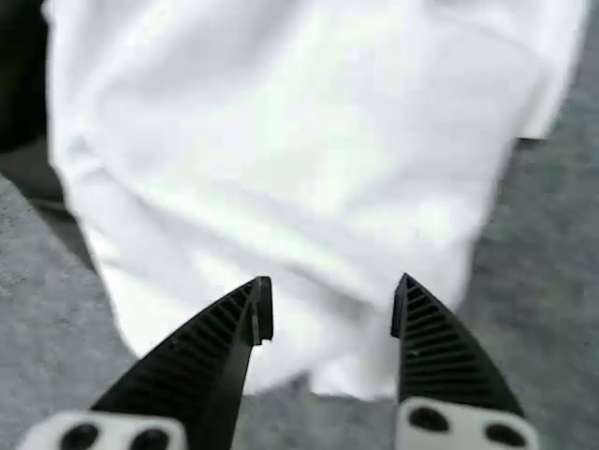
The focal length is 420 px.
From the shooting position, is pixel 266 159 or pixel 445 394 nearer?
pixel 445 394

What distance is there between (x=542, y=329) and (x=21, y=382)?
248 mm

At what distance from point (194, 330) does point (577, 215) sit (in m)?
0.182

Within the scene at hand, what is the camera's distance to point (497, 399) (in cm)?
8.2

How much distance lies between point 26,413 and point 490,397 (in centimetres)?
21.7

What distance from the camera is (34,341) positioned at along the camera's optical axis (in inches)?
8.11

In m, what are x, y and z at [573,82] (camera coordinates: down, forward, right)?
(-0.062, 0.194, 0.130)

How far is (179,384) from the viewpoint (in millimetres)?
87

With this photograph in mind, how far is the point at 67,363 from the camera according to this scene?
0.206 m

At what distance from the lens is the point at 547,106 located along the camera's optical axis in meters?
0.187

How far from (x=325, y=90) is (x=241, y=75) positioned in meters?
0.035

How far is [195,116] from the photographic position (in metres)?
0.177

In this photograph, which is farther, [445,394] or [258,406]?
[258,406]

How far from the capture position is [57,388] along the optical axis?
8.15 inches

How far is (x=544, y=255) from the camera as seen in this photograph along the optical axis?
0.196m

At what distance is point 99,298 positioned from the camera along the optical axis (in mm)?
206

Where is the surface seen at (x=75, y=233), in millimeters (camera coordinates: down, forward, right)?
(7, 201, -100)

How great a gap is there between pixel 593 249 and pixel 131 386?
0.204m

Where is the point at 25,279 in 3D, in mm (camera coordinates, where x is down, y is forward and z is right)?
(29, 205, -126)

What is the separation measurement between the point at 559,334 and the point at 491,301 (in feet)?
0.113
